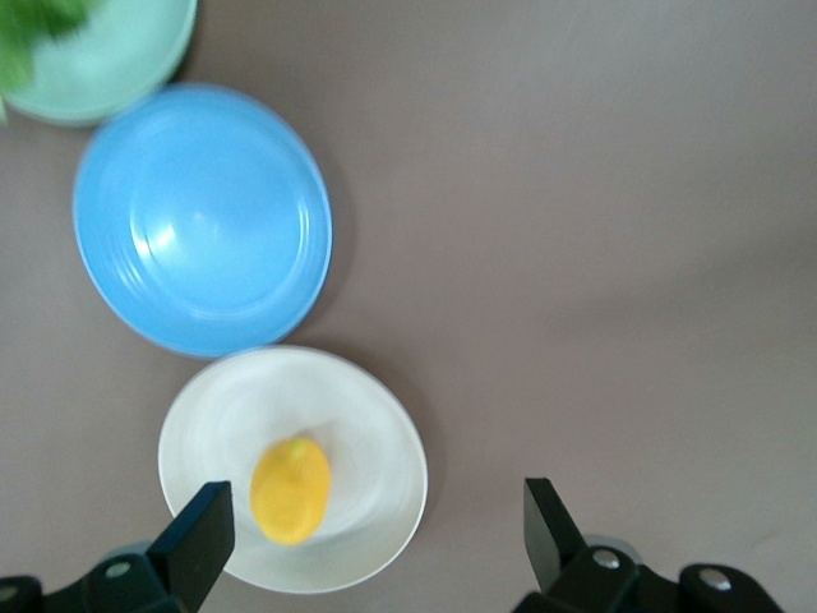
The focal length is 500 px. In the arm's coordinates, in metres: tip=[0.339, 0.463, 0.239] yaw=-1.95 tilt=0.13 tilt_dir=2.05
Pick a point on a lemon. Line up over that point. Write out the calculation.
Lemon: pixel (290, 484)
Where the gripper would land: (420, 319)
Error right in the picture ~ -0.100 m
Error up in the picture ~ -0.120 m
Picture right, in the arm's axes = (cos(yaw), sin(yaw)) = (cos(-1.95), sin(-1.95)) = (-0.370, -0.929)
Picture up, in the arm's axes = (-sin(yaw), cos(yaw)) = (0.929, -0.370)
Move = error right * picture right + error up * picture up = -0.100 * (-0.370, -0.929) + (-0.120) * (0.929, -0.370) = (-0.074, 0.137) m
Target = tip + move = (0.339, 0.463) + (-0.074, 0.137) = (0.265, 0.600) m
Distance to move = sqrt((-0.074)**2 + 0.137**2) = 0.156 m
Lined up to begin with (within 0.02 m)? 0.156 >= 0.02, so no
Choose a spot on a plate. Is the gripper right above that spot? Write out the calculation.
Plate: pixel (257, 399)
Where the gripper would land: (420, 319)
Error right in the picture ~ -0.134 m
Error up in the picture ~ -0.065 m
Picture right, in the arm's axes = (cos(yaw), sin(yaw)) = (cos(-1.95), sin(-1.95)) = (-0.370, -0.929)
Picture up, in the arm's axes = (-sin(yaw), cos(yaw)) = (0.929, -0.370)
Move = error right * picture right + error up * picture up = -0.134 * (-0.370, -0.929) + (-0.065) * (0.929, -0.370) = (-0.011, 0.149) m
Target = tip + move = (0.339, 0.463) + (-0.011, 0.149) = (0.328, 0.612) m
Distance to move = sqrt((-0.011)**2 + 0.149**2) = 0.149 m
Lined up (within 0.02 m)? 0.149 >= 0.02, so no
